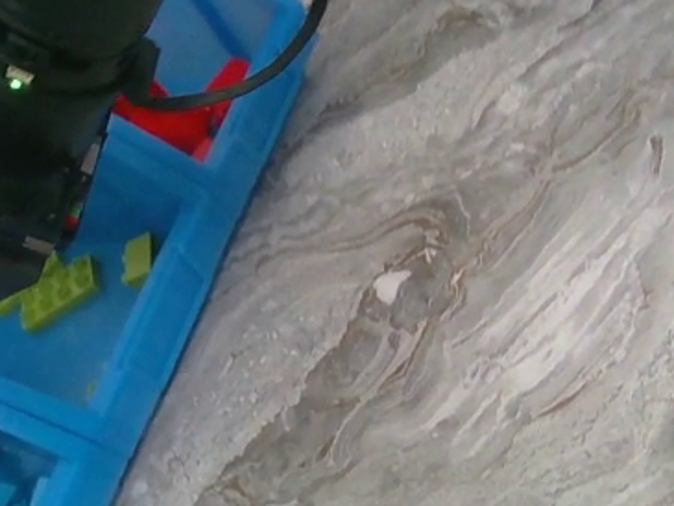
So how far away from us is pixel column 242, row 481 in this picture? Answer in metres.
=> 0.370 metres
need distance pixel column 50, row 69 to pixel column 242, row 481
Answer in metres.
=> 0.242 metres
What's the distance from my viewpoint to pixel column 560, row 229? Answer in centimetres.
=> 36.9 centimetres
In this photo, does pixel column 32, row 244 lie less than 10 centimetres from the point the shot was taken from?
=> no
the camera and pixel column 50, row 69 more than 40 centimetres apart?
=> no
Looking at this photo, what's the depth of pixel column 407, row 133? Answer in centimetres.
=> 45.1 centimetres
